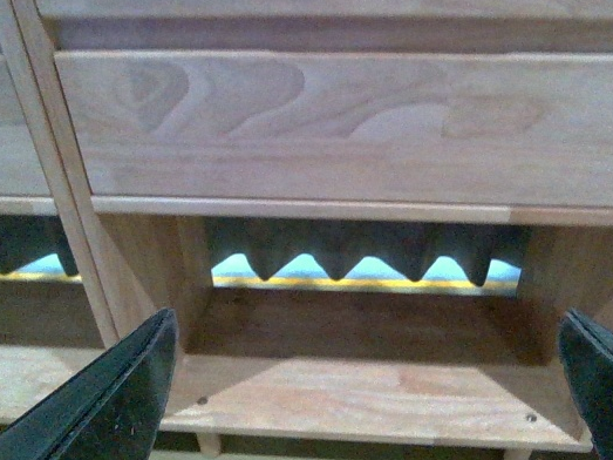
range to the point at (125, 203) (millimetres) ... 456
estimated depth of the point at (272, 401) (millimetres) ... 669
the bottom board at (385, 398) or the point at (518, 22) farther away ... bottom board at (385, 398)
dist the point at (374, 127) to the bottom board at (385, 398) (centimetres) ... 43
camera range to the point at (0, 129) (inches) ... 17
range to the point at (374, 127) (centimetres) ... 39
